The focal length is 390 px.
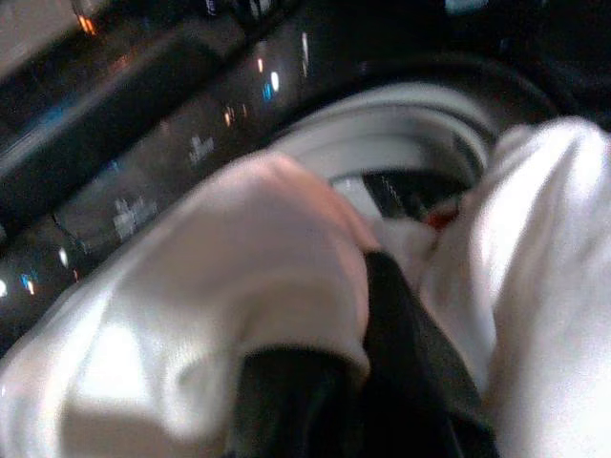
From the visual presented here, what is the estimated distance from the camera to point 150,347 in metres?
0.069

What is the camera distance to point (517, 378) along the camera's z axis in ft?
0.226

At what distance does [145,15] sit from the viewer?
13.25 inches

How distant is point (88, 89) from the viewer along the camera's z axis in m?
0.339

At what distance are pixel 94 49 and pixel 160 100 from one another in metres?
0.068

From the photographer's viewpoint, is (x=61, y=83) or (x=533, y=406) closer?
(x=533, y=406)

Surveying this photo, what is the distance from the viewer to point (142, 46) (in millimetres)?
346

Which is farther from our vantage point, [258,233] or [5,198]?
[5,198]

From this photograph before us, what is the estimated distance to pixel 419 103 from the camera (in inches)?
15.79

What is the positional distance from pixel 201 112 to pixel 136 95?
0.216ft

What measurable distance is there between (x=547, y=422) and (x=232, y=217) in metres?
0.065

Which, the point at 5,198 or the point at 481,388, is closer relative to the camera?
the point at 481,388

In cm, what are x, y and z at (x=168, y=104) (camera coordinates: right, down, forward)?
(-13.9, -12.3, 38.3)

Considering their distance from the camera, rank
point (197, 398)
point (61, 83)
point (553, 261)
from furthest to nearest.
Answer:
point (61, 83)
point (553, 261)
point (197, 398)

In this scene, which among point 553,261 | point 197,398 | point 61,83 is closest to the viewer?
point 197,398

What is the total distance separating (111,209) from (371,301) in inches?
15.48

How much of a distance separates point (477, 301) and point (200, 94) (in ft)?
1.238

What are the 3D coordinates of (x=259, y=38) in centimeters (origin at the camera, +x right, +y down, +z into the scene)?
(-5.1, -19.7, 39.9)

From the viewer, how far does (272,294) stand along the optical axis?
6.5 centimetres

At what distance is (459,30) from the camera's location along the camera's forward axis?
1.139ft

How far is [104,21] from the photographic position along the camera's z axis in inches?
12.76

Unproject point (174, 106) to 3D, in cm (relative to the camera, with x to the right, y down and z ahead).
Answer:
(-13.5, -12.2, 38.6)
